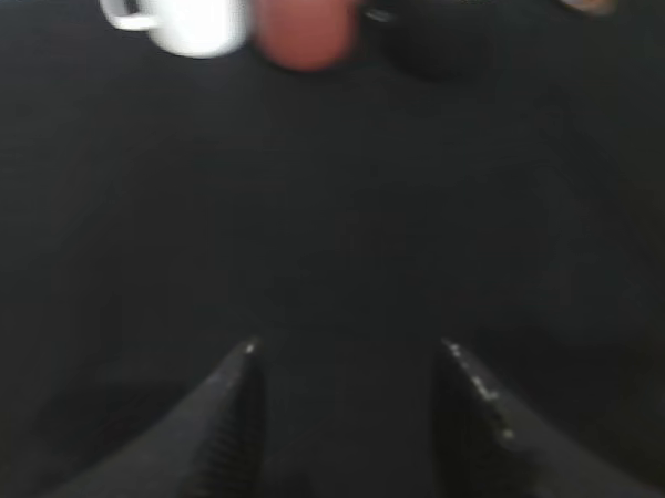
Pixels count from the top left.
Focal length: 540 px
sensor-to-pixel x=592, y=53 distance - 47.8 centimetres
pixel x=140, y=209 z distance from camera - 40.0 centimetres
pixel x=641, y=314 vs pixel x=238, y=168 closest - Pixel x=641, y=314
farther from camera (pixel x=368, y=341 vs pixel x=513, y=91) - Pixel x=513, y=91
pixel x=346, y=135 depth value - 43.4 centimetres
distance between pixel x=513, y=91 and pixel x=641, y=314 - 21.0 centimetres
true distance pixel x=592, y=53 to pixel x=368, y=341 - 33.8 centimetres
